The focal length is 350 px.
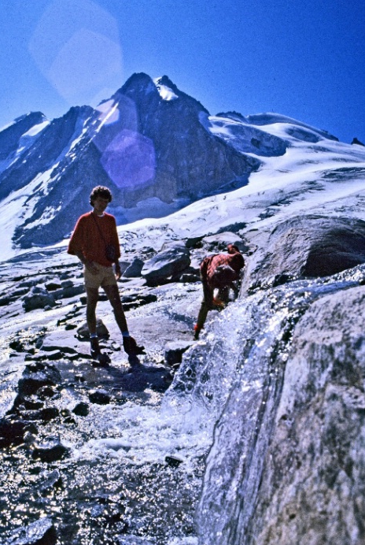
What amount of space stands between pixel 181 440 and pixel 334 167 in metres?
49.0

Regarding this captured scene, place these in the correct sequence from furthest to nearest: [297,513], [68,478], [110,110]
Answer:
1. [110,110]
2. [68,478]
3. [297,513]

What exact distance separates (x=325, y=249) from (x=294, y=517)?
3191 mm

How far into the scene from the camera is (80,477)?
7.25ft

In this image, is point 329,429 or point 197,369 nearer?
point 329,429

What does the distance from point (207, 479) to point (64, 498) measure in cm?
85

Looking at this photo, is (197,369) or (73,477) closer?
(73,477)

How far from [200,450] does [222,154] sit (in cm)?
6324

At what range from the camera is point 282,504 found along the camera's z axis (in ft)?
4.05

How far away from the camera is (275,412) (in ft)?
5.27

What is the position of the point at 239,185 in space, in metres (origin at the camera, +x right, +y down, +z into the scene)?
(8.59, -13.11, 51.90)

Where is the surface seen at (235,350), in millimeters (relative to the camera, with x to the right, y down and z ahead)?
(434, 640, 2831)

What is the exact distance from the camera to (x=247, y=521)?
1.48m

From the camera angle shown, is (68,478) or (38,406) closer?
(68,478)

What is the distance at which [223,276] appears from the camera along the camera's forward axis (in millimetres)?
4084

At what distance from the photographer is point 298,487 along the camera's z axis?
3.88 feet

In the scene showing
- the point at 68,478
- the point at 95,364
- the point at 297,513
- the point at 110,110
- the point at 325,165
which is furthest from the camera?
the point at 110,110

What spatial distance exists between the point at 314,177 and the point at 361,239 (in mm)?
39827

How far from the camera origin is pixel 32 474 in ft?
7.22

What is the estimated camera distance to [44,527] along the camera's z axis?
1690 mm

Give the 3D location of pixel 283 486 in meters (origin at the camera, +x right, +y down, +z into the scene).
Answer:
(0.37, 0.79, 1.28)

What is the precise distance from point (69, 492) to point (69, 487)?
51 millimetres

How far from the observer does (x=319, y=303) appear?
5.65 ft
